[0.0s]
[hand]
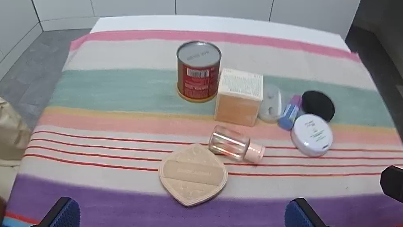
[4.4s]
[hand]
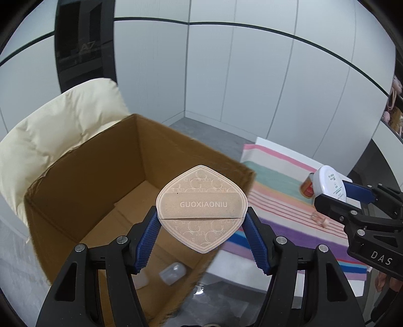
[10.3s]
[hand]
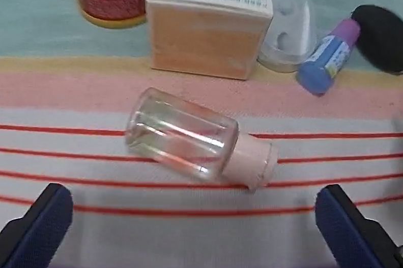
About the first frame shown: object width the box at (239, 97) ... 51 millimeters
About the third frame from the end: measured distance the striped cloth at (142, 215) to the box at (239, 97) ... 163 millimeters
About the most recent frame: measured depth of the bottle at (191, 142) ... 123 millimeters
